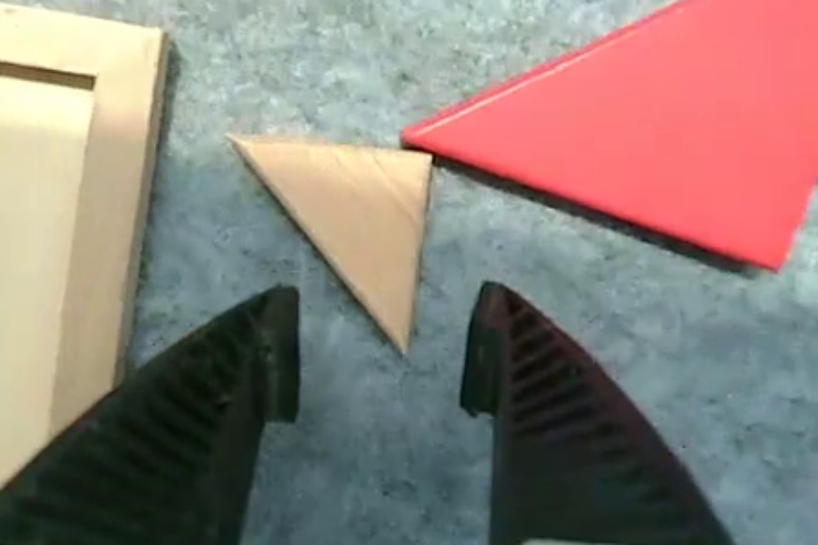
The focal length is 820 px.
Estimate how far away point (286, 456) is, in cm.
15.1
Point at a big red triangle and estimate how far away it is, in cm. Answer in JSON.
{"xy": [698, 117], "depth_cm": 13.8}
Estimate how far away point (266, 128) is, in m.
0.147
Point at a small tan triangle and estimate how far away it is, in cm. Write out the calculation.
Position in the image: (361, 202)
Edges: (315, 246), (429, 154)
Size in pixels = √((429 - 315)² + (246 - 154)²) = 146 px
Real size ≈ 2.5 cm
Distance from the camera = focal length · real size / size in pixels = 820 · 2.5 / 146 = 14.0 cm
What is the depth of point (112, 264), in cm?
14.0
